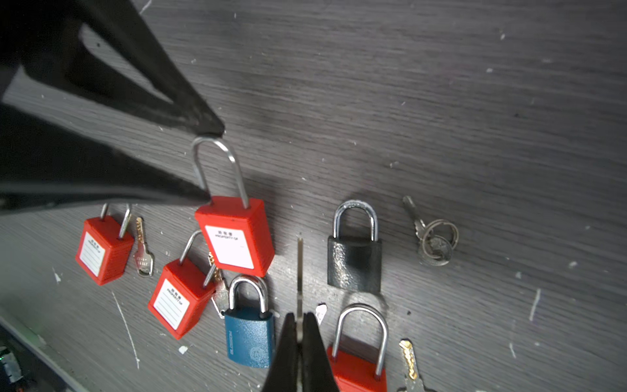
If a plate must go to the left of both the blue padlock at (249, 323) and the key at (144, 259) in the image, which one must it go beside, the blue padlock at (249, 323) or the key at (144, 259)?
the key
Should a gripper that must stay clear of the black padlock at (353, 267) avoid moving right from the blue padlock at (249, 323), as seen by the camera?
yes
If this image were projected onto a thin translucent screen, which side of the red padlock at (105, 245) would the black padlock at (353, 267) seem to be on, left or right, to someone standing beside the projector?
right
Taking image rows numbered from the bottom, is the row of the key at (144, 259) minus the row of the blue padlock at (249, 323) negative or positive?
positive
